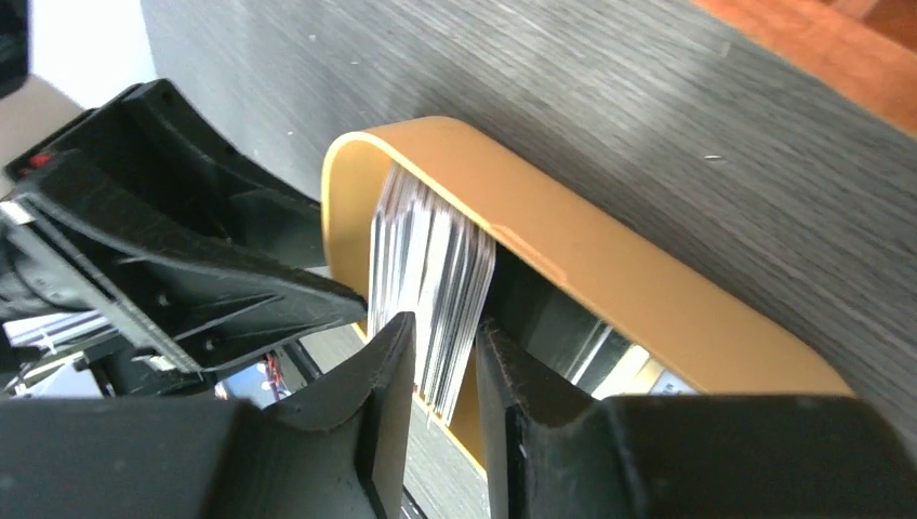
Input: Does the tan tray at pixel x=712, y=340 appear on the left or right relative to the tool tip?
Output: Easy: right.
